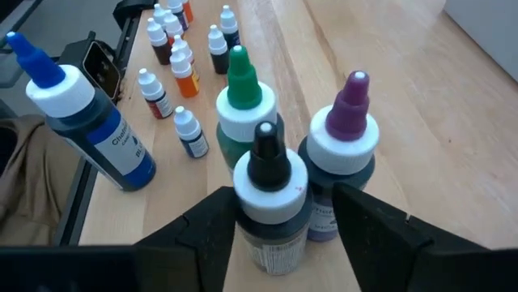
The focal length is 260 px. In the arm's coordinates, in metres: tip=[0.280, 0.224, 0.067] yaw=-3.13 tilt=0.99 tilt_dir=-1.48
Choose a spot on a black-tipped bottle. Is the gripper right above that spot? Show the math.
Black-tipped bottle: at (270, 173)
Going straight down, the gripper lands at: (285, 192)
Offset right in the image ≈ -0.005 m
Offset up in the image ≈ -0.005 m (measured in the arm's xy plane; from this camera angle, the point appears above the landing spot)
Image right, in the arm's axes = (cos(yaw), sin(yaw)) = (cos(-3.13), sin(-3.13)) = (-1.000, -0.012)
Image up, in the arm's axes = (-sin(yaw), cos(yaw)) = (0.012, -1.000)
Move = offset right × image right + offset up × image up = -0.005 × (-1.000, -0.012) + (-0.005) × (0.012, -1.000) = (0.005, 0.005) m
Goal = tip + move = (0.280, 0.224) + (0.005, 0.005) = (0.285, 0.229) m
Distance to move = √(0.005² + 0.005²) = 0.007 m
Lined up (within 0.02 m)? 0.007 < 0.02, so yes
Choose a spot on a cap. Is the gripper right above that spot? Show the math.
Cap: at (346, 121)
Going straight down, the gripper lands at: (285, 192)
Offset right in the image ≈ 0.024 m
Offset up in the image ≈ 0.018 m
Image right, in the arm's axes = (cos(yaw), sin(yaw)) = (cos(-3.13), sin(-3.13)) = (-1.000, -0.012)
Image up, in the arm's axes = (-sin(yaw), cos(yaw)) = (0.012, -1.000)
Move = offset right × image right + offset up × image up = 0.024 × (-1.000, -0.012) + 0.018 × (0.012, -1.000) = (-0.024, -0.018) m
Goal = tip + move = (0.280, 0.224) + (-0.024, -0.018) = (0.256, 0.206) m
Distance to move = √((-0.024)² + (-0.018)²) = 0.030 m
Lined up (within 0.02 m)? 0.030 ≥ 0.02, so no
